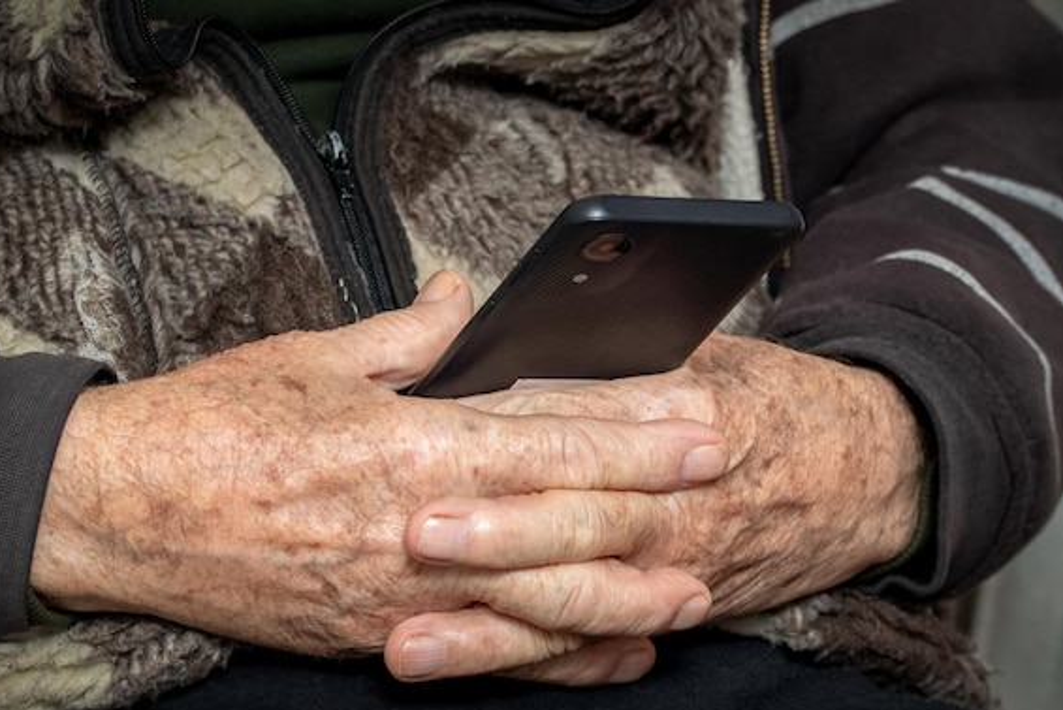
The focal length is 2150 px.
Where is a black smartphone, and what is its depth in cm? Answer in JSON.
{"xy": [616, 290], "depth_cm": 62.4}
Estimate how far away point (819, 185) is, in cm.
88.7
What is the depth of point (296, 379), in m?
0.641
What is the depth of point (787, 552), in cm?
71.4
